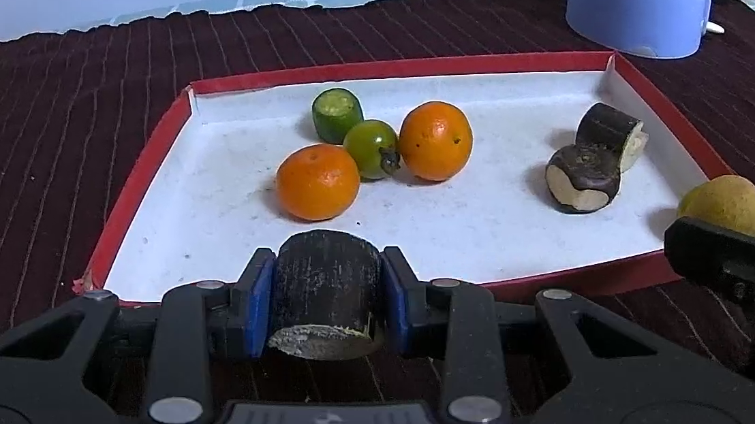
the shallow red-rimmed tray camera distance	28.6 cm
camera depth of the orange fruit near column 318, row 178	26.0 cm
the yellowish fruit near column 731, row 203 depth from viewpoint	11.9 cm
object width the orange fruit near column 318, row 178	4.4 cm
